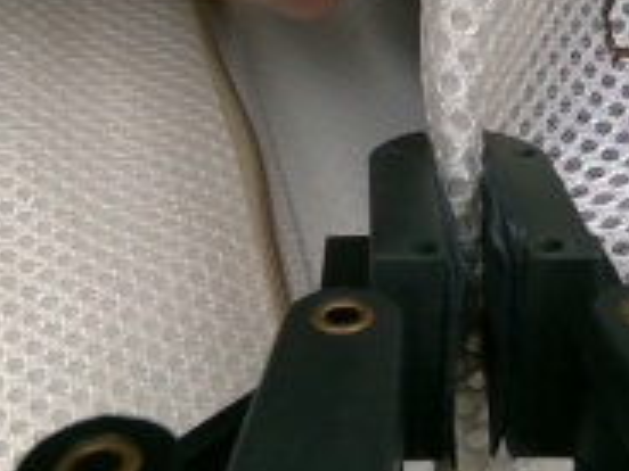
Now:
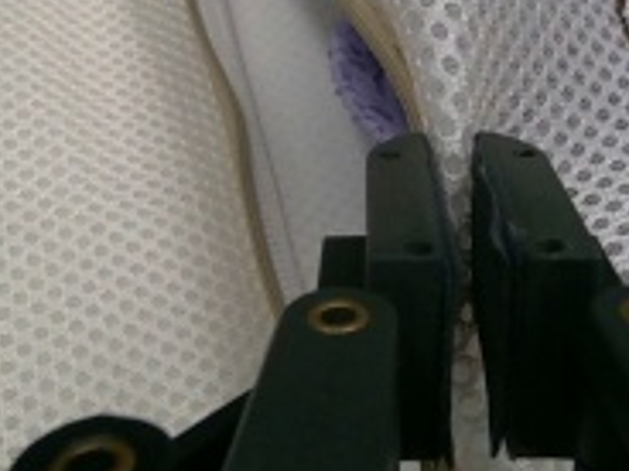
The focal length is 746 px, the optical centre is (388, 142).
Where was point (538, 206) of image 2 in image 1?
on the gripper
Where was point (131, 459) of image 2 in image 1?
on the gripper
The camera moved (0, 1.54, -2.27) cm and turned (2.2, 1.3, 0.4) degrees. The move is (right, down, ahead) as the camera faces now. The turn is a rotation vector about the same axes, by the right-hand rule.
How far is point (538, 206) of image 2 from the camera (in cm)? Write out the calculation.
In image 1: it moves with the camera, so can't triangulate
Estimated depth ~ 8.5 cm
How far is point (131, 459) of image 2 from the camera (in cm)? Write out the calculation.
In image 1: it moves with the camera, so can't triangulate
Estimated depth ~ 5.7 cm
